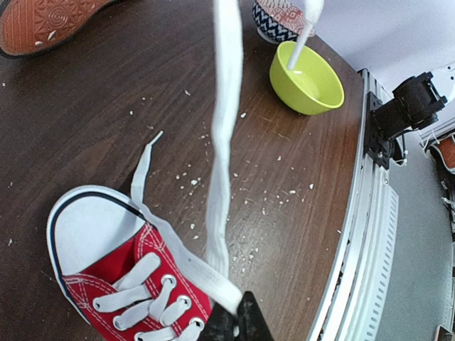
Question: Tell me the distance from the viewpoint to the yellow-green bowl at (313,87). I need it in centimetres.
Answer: ~32.8 cm

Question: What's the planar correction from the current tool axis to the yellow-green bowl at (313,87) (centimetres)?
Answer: right 11.6 cm; up 7.5 cm

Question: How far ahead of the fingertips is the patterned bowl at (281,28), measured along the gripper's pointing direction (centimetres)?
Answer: ~29.8 cm

